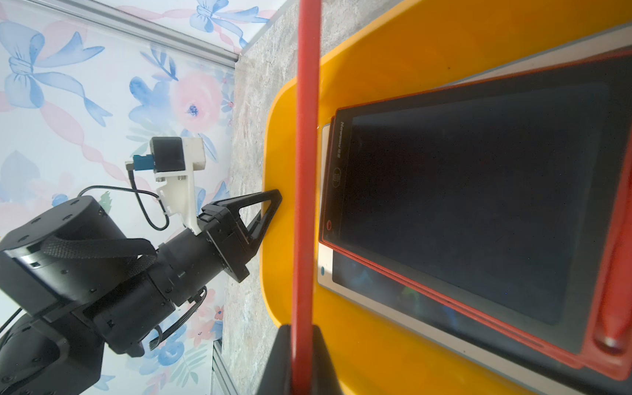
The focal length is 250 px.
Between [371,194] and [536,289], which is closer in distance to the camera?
[536,289]

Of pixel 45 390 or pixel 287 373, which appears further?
pixel 45 390

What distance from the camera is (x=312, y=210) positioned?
65 mm

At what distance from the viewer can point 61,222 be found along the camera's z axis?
0.184m

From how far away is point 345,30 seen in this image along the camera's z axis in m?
0.299

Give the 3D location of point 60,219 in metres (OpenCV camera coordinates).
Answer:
(-0.203, 0.016, 0.188)

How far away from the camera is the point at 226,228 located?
0.254 metres

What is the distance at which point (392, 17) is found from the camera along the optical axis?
0.159m

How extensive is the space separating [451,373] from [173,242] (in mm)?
261

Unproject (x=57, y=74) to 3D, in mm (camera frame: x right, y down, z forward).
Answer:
(-553, -247, 504)

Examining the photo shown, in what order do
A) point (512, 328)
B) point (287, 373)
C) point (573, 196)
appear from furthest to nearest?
1. point (512, 328)
2. point (573, 196)
3. point (287, 373)

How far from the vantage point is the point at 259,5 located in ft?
1.648

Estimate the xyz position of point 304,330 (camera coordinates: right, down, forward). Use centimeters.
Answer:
(-0.3, 3.3, 6.7)

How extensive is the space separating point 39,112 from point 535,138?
794 mm

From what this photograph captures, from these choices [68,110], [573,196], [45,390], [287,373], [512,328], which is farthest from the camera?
[68,110]

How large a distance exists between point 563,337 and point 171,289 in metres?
0.279

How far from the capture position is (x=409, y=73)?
201mm

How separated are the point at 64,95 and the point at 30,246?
21.30 inches

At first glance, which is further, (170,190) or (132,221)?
(132,221)

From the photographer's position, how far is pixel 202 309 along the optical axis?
70.3 centimetres

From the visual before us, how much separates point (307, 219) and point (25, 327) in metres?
0.267

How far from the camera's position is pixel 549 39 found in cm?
14.8

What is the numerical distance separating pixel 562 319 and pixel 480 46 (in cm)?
15.3
